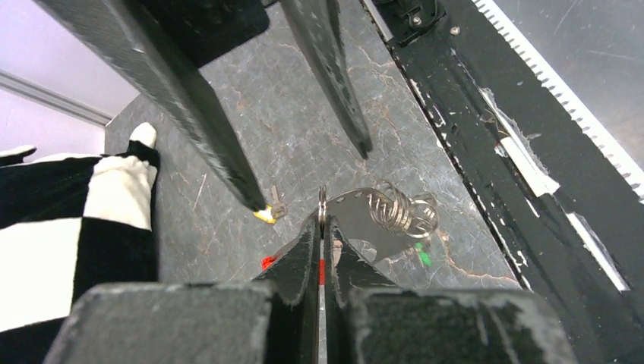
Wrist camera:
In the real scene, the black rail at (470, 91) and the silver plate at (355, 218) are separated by 20.1 cm, point to point.
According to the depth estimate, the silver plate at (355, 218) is 40.8 cm from the camera.
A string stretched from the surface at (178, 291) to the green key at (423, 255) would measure 35.0 cm.
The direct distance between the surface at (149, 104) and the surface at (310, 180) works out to 52.8 cm.
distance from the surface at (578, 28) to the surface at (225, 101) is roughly 52.9 cm
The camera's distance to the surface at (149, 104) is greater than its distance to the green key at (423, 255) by 40.8 cm.
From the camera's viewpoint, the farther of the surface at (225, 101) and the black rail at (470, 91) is the surface at (225, 101).
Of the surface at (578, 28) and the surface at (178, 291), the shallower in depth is the surface at (178, 291).
